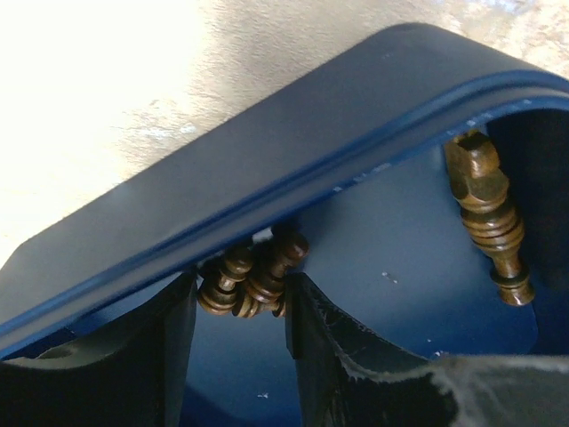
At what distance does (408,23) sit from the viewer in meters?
0.106

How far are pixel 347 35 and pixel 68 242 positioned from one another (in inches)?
3.97

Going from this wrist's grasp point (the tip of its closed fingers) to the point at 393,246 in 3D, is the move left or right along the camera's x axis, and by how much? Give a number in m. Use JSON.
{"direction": "right", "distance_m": 0.057}

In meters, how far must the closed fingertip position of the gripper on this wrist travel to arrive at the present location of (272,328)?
0.038

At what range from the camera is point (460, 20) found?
0.109m

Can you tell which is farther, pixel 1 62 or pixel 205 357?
pixel 205 357

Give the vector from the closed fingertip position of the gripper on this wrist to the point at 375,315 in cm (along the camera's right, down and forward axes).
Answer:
(5.6, 1.9, 2.6)

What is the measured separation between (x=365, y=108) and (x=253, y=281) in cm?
8.6

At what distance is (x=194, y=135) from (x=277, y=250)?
4.8 cm

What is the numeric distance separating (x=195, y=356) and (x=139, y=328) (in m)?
0.106

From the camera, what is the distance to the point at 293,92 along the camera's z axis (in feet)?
0.346

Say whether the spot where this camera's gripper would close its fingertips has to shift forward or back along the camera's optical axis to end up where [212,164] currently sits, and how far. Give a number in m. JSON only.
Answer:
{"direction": "back", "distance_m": 0.051}

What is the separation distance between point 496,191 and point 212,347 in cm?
13.5

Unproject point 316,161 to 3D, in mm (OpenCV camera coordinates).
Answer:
(6, -9, 70)

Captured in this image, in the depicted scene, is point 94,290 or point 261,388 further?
point 261,388

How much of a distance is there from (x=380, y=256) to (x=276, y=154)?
0.286 feet

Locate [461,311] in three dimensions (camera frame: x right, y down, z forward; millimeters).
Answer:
(80, 44, 175)

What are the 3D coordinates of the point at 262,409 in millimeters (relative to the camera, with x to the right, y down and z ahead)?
(-12, 110, 211)

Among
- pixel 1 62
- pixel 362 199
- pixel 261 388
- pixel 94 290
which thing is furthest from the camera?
pixel 261 388

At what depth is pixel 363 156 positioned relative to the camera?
6.8 cm

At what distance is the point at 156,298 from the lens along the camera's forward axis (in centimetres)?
11.0

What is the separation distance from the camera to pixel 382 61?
0.089 m

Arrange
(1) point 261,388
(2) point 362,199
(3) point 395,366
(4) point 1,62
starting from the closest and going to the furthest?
(3) point 395,366
(4) point 1,62
(2) point 362,199
(1) point 261,388

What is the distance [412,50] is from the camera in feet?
0.280

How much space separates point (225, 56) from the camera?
0.109 meters

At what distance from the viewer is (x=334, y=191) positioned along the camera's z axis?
67 mm
